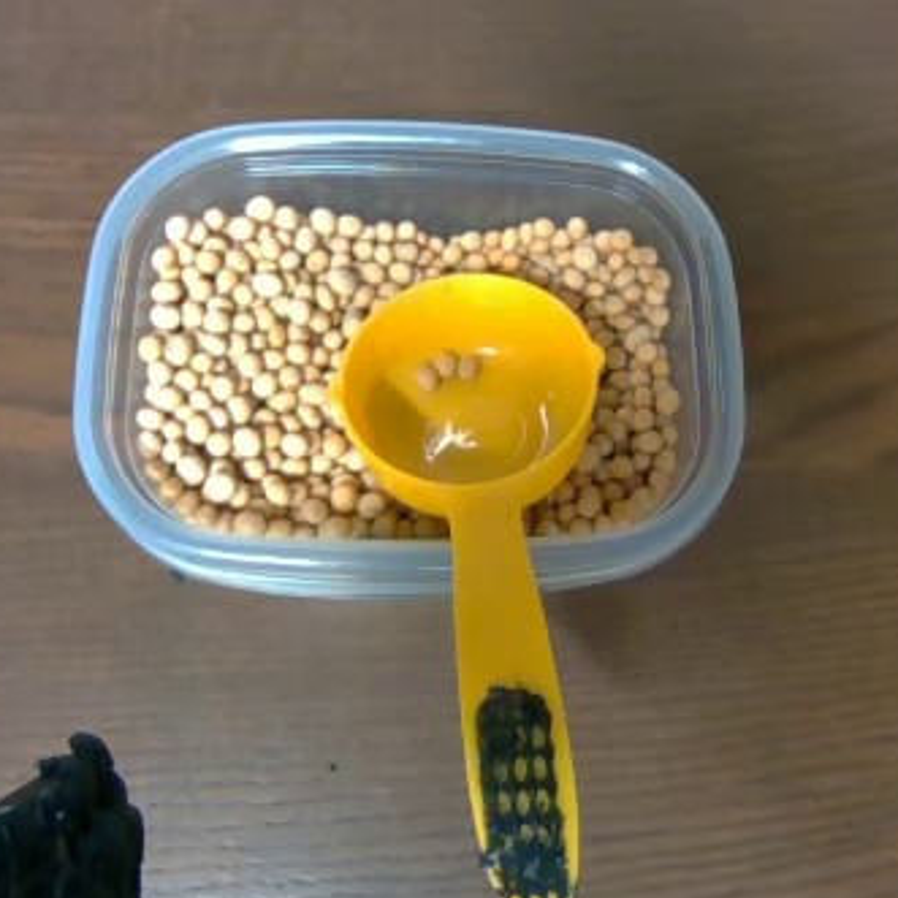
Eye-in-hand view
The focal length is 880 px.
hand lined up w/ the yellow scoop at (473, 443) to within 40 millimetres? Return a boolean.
true
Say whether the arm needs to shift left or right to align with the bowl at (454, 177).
left
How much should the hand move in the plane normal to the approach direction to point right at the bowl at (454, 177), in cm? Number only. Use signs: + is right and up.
-2.4, 4.8
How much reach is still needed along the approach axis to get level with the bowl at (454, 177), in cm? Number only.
18.0
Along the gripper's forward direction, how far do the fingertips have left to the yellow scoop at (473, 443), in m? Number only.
0.151
